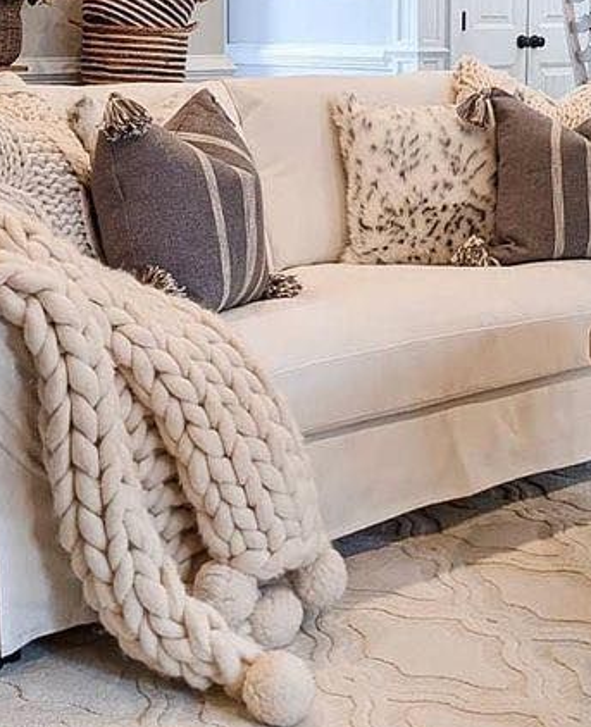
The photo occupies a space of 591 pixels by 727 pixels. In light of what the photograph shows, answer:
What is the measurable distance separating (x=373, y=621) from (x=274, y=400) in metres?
0.46

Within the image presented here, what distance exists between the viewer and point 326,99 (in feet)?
12.0

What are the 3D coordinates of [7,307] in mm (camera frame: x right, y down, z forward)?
(-437, -85, 2282)

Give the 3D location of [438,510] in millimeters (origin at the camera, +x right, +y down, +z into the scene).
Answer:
(310, 319, 3271)

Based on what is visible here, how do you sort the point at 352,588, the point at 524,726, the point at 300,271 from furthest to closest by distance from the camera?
the point at 300,271 > the point at 352,588 > the point at 524,726

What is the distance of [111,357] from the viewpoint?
238 cm

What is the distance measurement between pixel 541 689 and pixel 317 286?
111cm

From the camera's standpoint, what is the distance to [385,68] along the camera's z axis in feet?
22.8

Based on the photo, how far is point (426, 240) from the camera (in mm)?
3538

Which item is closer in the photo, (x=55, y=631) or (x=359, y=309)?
(x=55, y=631)

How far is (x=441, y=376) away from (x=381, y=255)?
63cm

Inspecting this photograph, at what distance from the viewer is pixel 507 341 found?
10.1 feet

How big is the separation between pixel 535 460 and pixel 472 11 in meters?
4.24

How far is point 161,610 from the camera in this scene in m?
2.35

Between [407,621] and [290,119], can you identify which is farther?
[290,119]

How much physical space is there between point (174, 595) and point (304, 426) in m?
0.51

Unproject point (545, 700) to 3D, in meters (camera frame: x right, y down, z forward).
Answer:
(0.39, 0.52, 2.37)

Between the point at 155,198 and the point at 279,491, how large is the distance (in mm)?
644

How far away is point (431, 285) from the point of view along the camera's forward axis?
3193 mm

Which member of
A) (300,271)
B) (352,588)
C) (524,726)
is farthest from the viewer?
(300,271)

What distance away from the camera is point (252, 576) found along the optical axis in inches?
96.8

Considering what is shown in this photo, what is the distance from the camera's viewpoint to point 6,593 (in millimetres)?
2419

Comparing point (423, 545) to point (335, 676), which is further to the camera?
point (423, 545)
